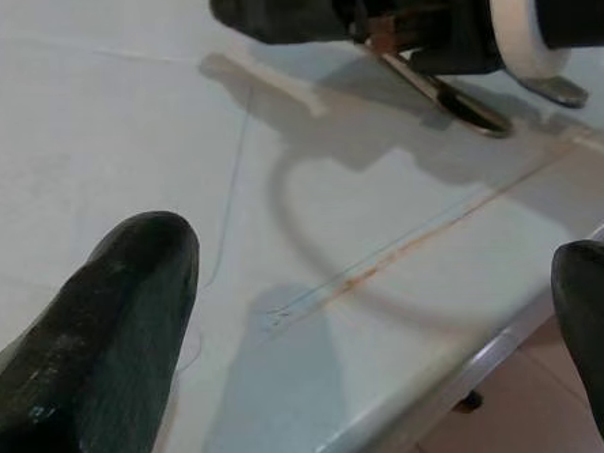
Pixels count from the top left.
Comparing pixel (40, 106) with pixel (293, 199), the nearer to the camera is pixel (293, 199).
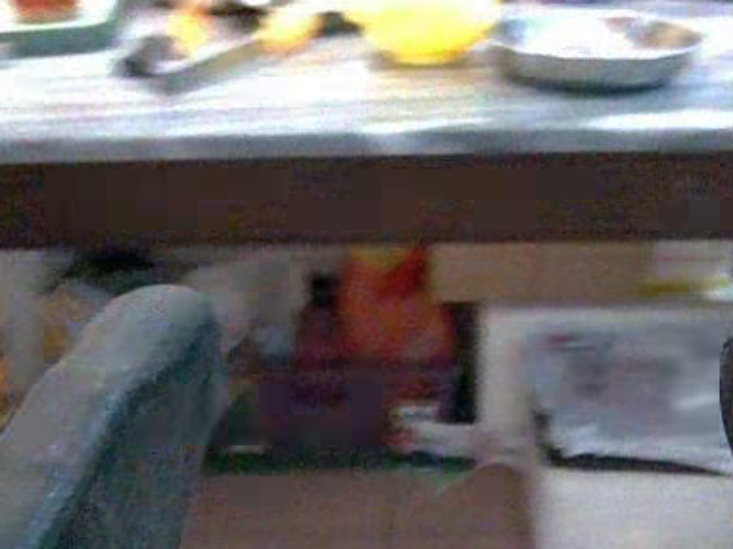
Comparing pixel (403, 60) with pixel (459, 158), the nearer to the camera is pixel (459, 158).
